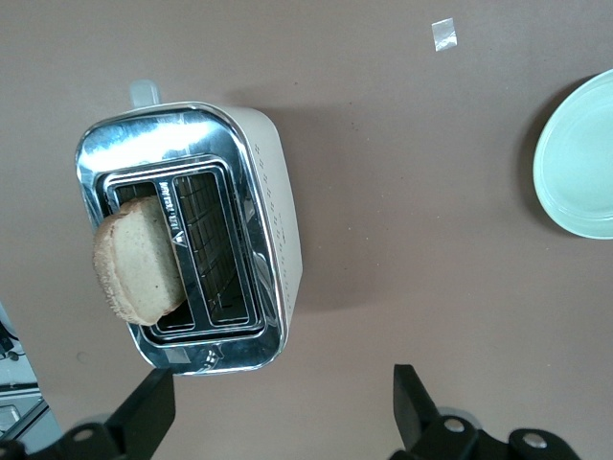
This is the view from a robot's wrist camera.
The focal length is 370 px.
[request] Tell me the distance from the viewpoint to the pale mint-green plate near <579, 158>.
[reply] 44.5 cm
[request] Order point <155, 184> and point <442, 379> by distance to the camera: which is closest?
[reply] point <155, 184>
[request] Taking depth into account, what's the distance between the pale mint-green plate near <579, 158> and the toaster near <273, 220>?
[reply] 38.4 cm
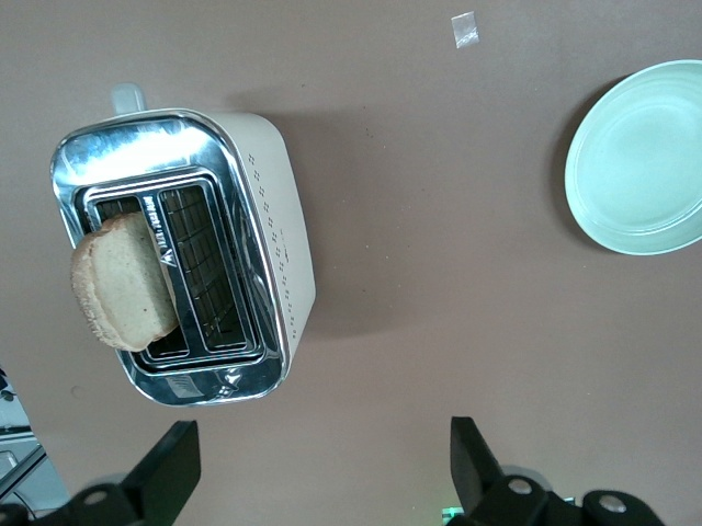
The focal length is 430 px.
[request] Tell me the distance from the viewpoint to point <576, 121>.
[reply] 45.7 cm
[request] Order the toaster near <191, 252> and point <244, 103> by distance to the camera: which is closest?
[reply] the toaster near <191, 252>
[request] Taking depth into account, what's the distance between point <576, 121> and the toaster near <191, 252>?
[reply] 41.7 cm
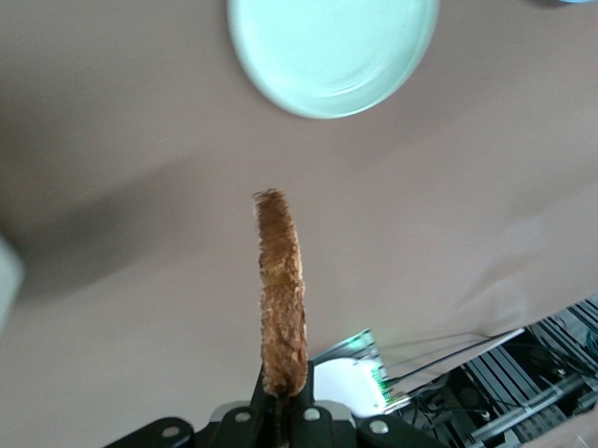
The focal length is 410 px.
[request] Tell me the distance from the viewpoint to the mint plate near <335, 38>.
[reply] 40.9 cm
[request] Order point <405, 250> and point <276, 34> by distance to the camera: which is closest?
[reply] point <276, 34>
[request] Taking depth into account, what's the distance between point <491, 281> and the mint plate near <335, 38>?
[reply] 52.8 cm
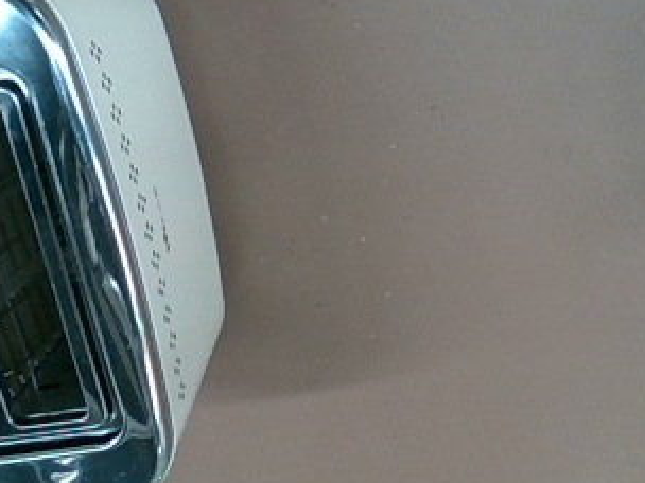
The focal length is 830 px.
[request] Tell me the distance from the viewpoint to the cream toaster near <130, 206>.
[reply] 33.9 cm
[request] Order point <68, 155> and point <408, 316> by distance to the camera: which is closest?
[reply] point <68, 155>
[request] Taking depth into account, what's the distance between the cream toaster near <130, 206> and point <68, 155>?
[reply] 3.5 cm
